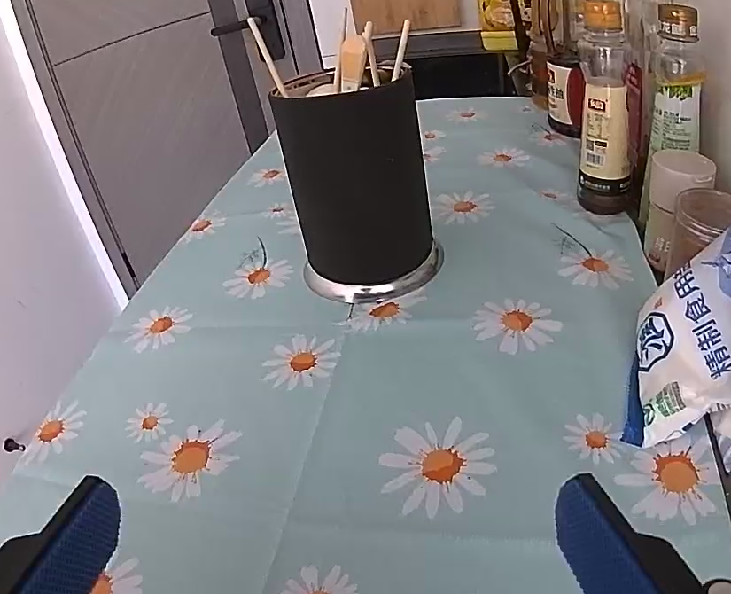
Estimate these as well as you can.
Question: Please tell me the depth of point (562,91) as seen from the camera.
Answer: 622 millimetres

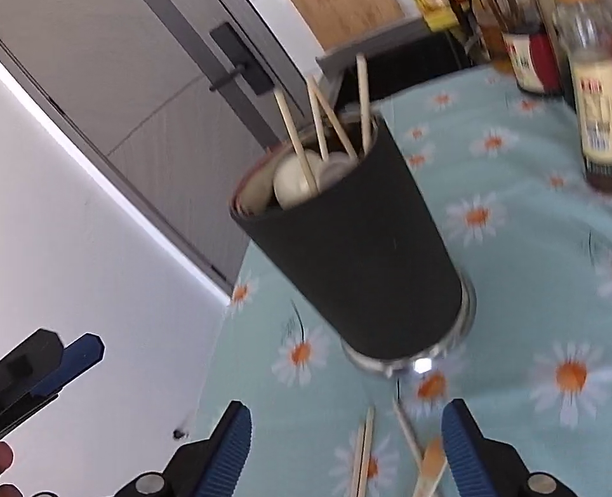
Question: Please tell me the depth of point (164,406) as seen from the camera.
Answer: 1462 millimetres

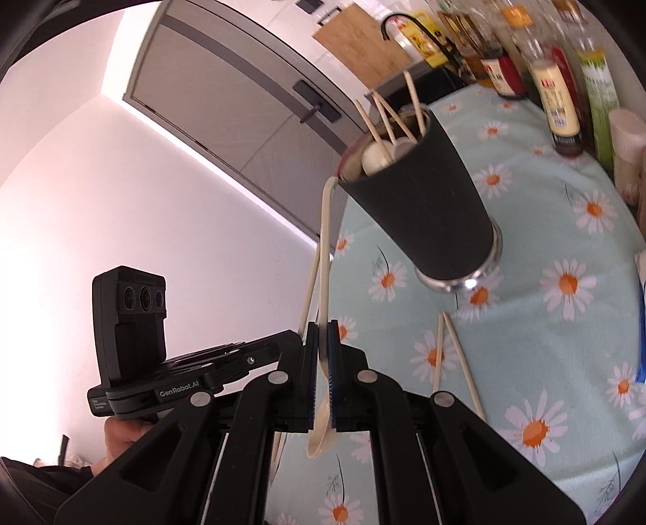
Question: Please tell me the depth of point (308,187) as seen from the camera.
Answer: 1484 millimetres

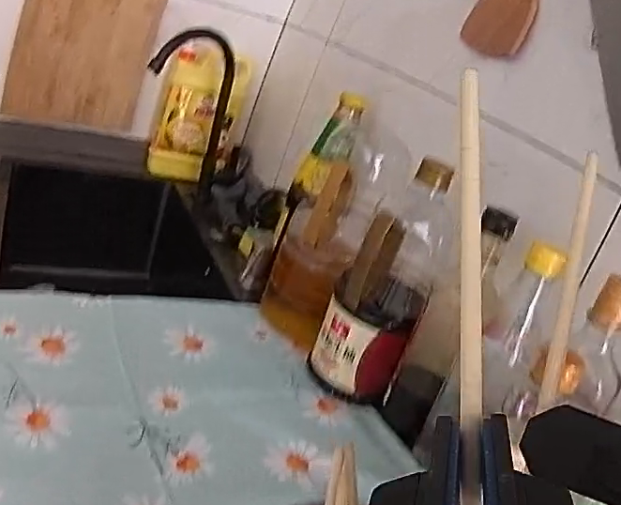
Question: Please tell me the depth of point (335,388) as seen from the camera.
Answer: 589 millimetres

